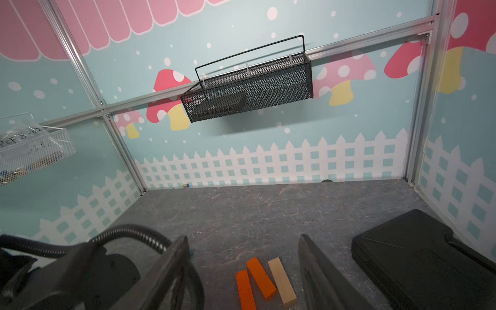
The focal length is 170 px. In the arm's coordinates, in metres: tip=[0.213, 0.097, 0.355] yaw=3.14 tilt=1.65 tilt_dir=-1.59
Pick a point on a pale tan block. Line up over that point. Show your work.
Pale tan block: pixel (281, 281)
Going straight down, the gripper lands: below the image
Error right in the image: about 0.010 m
Error up in the image: about 0.192 m
Image right, in the arm's axes = (cos(yaw), sin(yaw)) = (cos(3.14), sin(3.14)) = (-1.000, 0.002)
Image up, in the arm's axes = (-sin(yaw), cos(yaw)) = (-0.002, -1.000)
Move = error right * image right + error up * image up = 0.010 * (-1.000, 0.002) + 0.192 * (-0.002, -1.000) = (-0.010, -0.192) m
Target = tip + move = (0.213, 0.097) + (-0.010, -0.192) = (0.203, -0.095) m
Length of the move = sqrt((-0.010)^2 + (-0.192)^2) = 0.192 m
Lined up before moving (within 0.02 m)? 0.192 >= 0.02, so no
